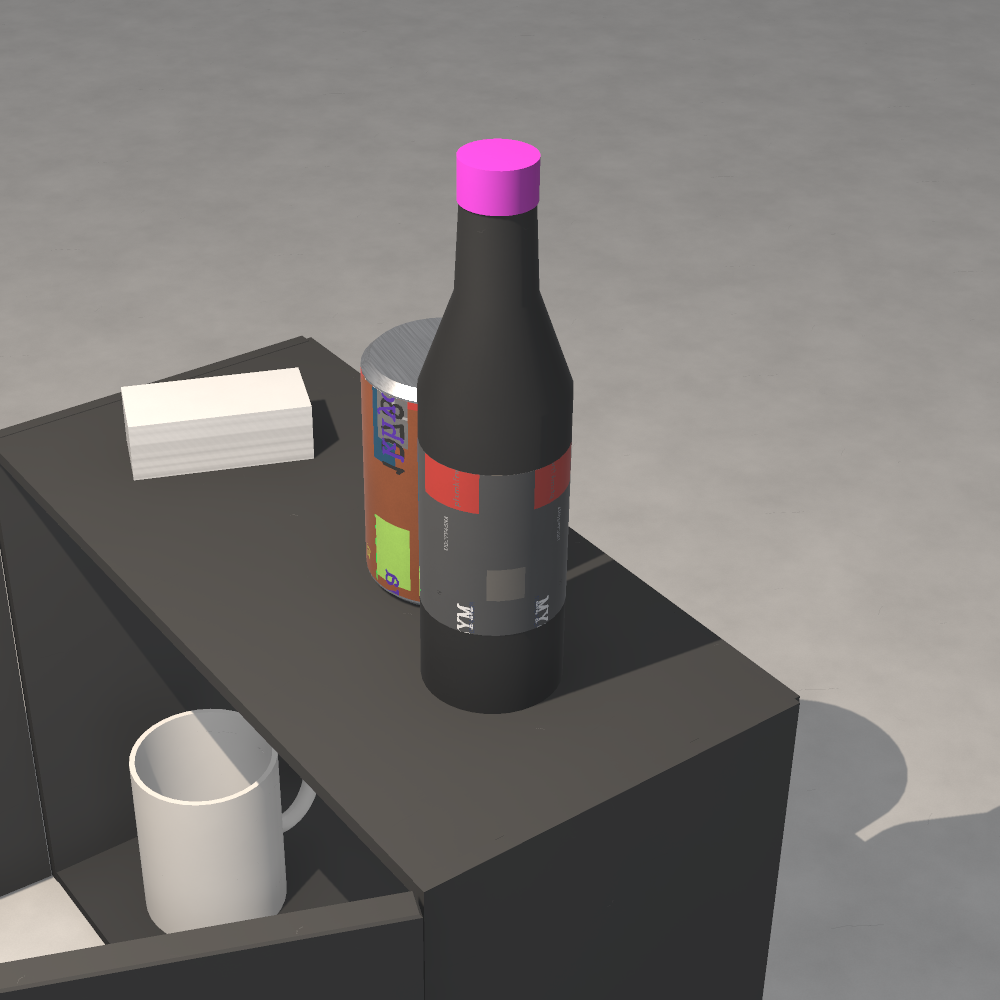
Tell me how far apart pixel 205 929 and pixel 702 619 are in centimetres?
71.7

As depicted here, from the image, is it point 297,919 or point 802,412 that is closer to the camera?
point 297,919

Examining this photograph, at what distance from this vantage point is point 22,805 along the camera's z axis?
42.10 inches

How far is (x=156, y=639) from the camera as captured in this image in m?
1.068

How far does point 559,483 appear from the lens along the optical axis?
0.723 m

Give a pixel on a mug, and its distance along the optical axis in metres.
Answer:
[211, 838], 1.014 metres

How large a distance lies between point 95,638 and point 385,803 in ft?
1.211

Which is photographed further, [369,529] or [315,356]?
[315,356]

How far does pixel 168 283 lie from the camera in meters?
1.772

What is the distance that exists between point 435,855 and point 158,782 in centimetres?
41.3

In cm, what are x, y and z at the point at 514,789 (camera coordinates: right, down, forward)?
(0.6, 11.2, 72.9)

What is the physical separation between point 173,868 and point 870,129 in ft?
4.569

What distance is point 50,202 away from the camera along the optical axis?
1.925 metres

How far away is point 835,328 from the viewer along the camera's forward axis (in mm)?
1712

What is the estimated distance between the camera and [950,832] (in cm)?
115.2

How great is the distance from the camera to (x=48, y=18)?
2.407 meters

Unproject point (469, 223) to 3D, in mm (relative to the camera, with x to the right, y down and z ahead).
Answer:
(-11, -99, 671)

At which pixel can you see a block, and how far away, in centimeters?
(217, 423), 90.9 centimeters

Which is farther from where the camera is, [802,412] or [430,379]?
[802,412]
